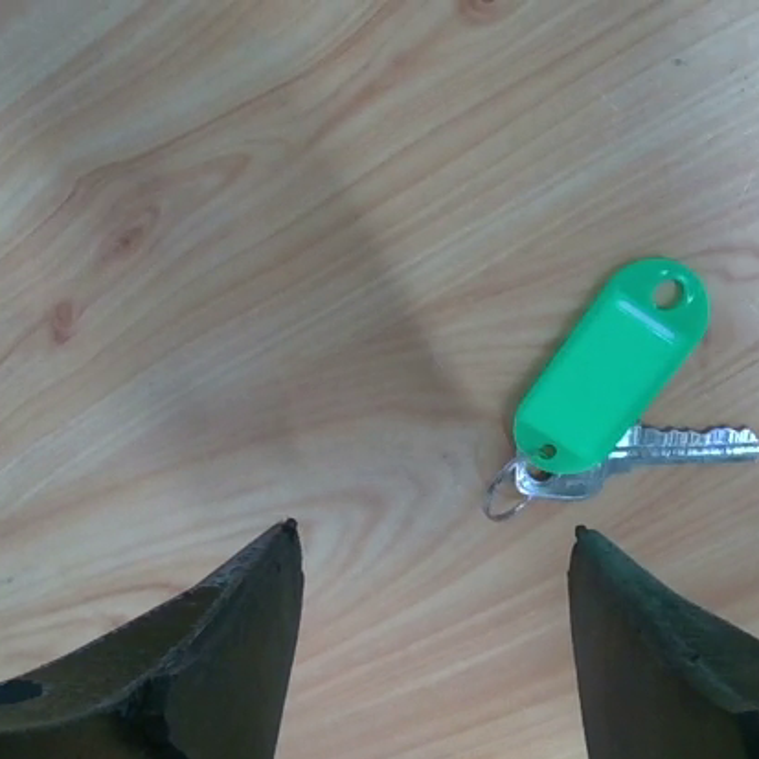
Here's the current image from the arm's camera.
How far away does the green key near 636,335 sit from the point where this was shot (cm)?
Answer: 15.3cm.
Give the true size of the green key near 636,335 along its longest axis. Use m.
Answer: 0.049m.
